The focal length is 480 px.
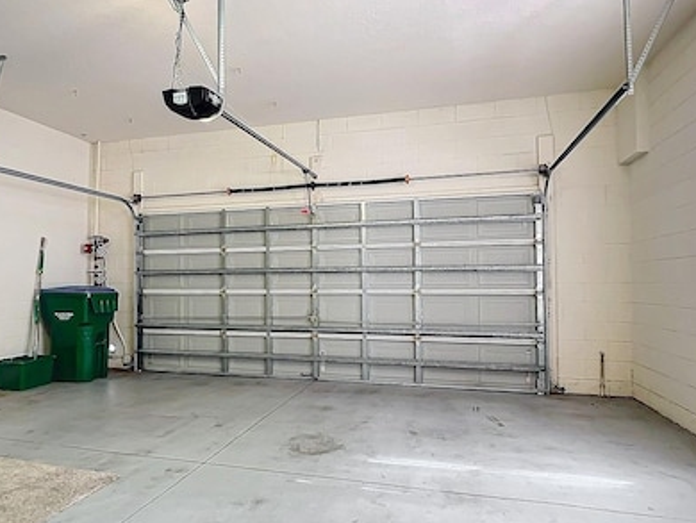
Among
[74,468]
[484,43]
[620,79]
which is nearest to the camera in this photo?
[74,468]

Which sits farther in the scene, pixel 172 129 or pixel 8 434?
pixel 172 129

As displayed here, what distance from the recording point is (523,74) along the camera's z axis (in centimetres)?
497

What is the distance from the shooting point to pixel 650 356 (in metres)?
4.83

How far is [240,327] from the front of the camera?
608 cm

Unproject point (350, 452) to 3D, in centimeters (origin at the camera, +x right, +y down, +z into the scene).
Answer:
(0, 132, 329)

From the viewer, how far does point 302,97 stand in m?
5.26

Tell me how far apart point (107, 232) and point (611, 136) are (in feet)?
20.6

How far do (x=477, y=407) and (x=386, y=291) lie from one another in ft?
5.56

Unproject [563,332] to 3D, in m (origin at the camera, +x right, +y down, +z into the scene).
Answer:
(2.24, 0.78, 5.44)

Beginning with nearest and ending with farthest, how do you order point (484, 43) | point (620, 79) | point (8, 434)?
point (8, 434), point (484, 43), point (620, 79)

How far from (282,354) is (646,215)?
408cm

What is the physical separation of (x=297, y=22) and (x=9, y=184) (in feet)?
12.8

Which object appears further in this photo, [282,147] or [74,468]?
[282,147]

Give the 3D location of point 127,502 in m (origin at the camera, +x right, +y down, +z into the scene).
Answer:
(-1.18, 1.28, 2.38)

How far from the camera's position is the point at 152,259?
20.9ft

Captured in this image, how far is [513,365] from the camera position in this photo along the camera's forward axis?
5.43 m

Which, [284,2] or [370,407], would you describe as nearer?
[284,2]

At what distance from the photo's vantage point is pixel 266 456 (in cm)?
316

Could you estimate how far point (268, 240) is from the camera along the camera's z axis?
6.08 m

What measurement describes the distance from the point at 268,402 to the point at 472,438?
1994mm

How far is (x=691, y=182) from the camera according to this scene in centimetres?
405

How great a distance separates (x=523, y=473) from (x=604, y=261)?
3.10 m
